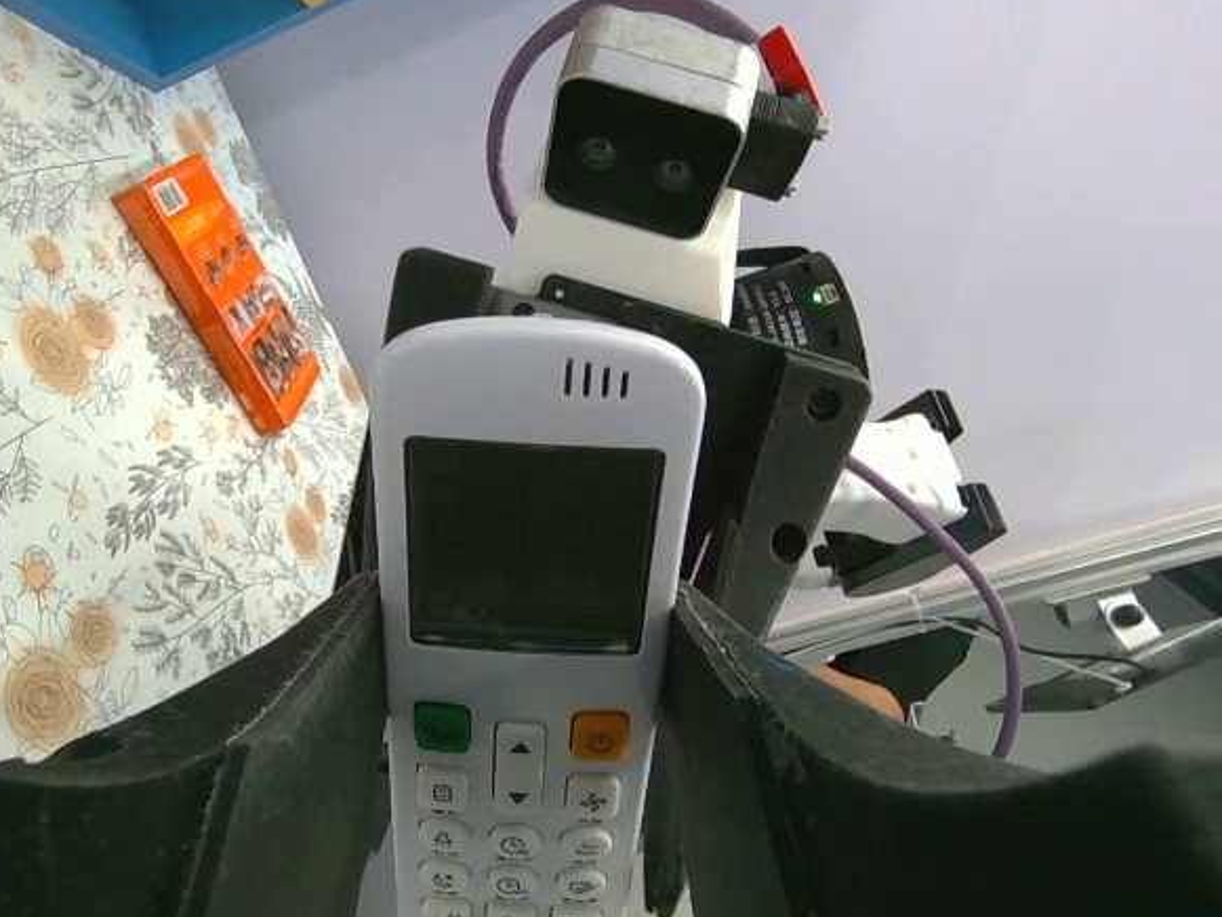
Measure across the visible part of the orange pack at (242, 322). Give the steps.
Real span: about 17.3 cm
Opposite edges: (155, 174), (295, 413)
Span in pixels = sqrt((295 - 155)^2 + (413 - 174)^2) = 277 px
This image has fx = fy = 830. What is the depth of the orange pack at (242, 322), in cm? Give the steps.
Depth = focal length * real span / span in pixels = 830 * 17.3 / 277 = 51.8 cm
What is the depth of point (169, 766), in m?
0.062
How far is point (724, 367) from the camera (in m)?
0.196
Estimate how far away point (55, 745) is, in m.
0.332
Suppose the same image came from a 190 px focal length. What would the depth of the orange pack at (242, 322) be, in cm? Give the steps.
Depth = focal length * real span / span in pixels = 190 * 17.3 / 277 = 11.9 cm
